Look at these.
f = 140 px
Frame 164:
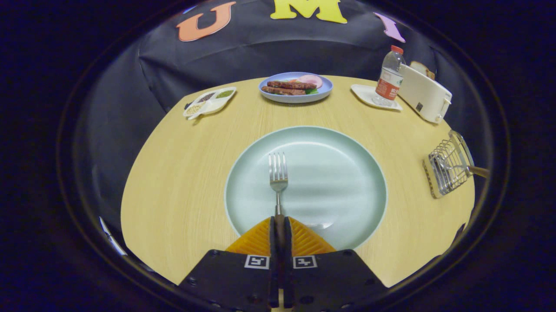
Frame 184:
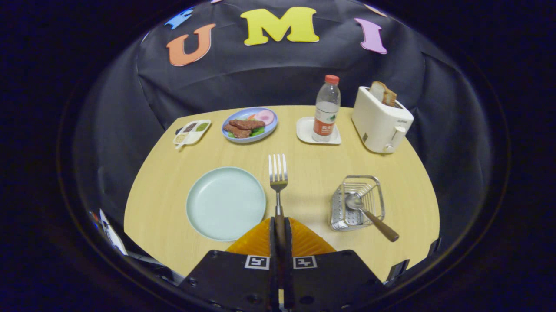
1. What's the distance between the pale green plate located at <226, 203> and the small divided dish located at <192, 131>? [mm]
Looks like 406 millimetres.
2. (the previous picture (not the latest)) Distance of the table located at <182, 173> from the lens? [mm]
Depth: 217 millimetres.
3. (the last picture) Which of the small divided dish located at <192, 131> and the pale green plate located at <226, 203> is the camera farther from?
My answer is the small divided dish.
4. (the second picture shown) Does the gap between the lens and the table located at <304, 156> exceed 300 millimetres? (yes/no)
Yes
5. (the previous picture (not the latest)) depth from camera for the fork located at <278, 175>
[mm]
I'd estimate 193 millimetres.
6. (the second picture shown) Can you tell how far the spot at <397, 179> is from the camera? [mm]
299 millimetres or so.
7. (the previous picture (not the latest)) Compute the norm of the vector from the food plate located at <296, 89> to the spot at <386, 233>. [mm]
Looks like 395 millimetres.
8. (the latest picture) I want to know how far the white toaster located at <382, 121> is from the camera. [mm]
It's roughly 279 millimetres from the lens.
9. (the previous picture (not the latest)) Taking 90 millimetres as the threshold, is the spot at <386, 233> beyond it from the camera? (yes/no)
Yes
